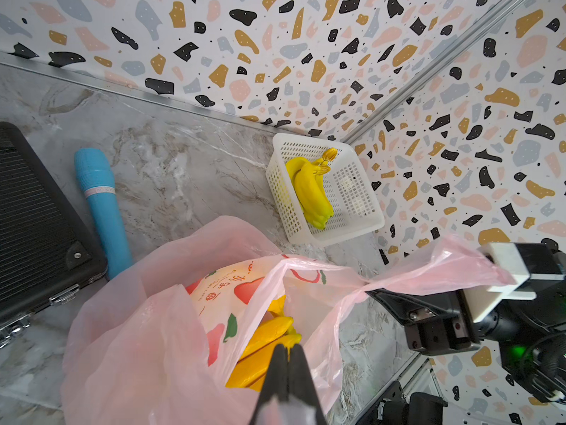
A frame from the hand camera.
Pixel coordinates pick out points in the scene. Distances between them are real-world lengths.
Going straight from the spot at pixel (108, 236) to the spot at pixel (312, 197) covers 38.6 cm.
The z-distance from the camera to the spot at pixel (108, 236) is 34.2 cm.
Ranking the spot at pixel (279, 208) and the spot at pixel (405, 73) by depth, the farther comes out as the spot at pixel (405, 73).
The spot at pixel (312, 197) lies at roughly 55.6 cm from the camera.
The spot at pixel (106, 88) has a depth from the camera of 46.5 cm.
